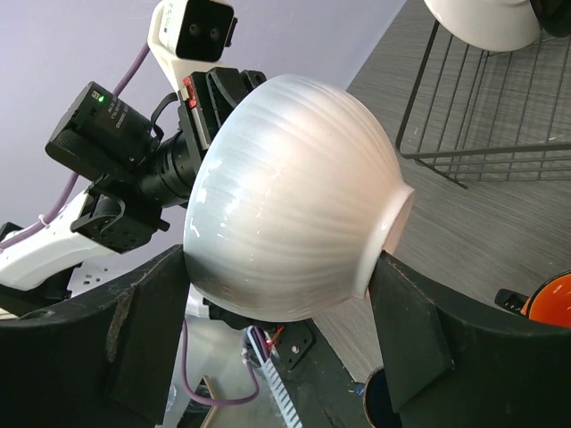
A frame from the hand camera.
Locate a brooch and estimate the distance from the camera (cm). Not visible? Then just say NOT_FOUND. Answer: NOT_FOUND
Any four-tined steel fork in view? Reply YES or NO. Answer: NO
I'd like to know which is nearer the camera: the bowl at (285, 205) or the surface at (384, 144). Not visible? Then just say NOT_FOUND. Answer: the bowl at (285, 205)
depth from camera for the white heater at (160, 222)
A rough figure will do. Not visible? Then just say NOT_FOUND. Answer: NOT_FOUND
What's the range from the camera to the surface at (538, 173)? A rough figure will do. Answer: approx. 38 centimetres
